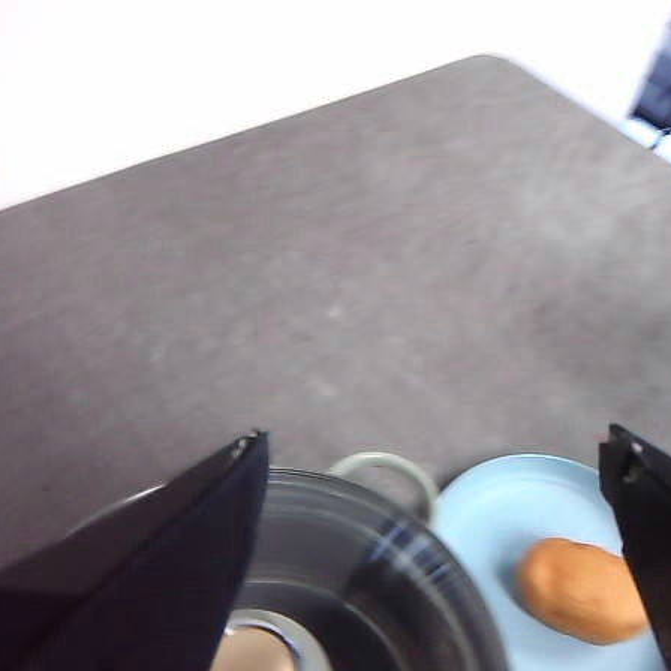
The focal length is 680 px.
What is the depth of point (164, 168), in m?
0.737
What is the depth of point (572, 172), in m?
0.888
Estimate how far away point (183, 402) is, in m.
0.547
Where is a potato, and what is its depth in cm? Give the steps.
Pixel: (583, 589)
Opposite edges: (569, 634), (602, 549)
Apparent span = √((602 − 569)² + (634 − 549)²) = 91 px
Physical span ≈ 5.9 cm
Distance = focal length × physical span ÷ apparent span = 680 × 5.9 ÷ 91 = 44.1 cm
